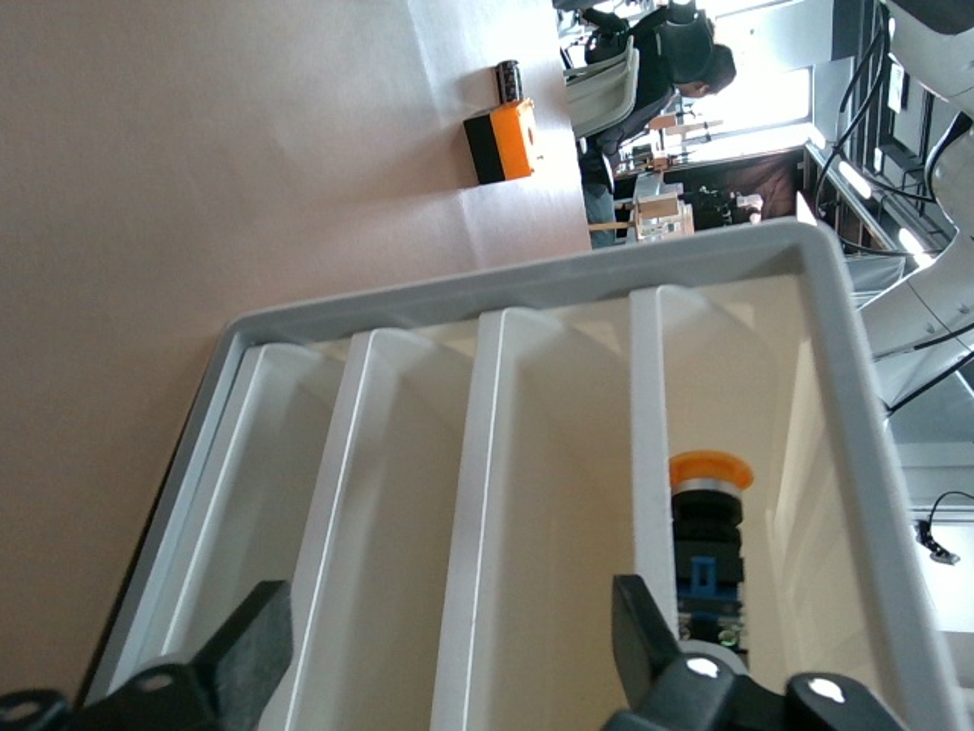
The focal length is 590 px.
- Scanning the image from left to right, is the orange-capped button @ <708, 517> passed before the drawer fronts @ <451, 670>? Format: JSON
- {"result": "no"}
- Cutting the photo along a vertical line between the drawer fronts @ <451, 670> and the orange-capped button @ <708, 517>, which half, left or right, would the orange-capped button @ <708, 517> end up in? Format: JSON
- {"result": "right"}
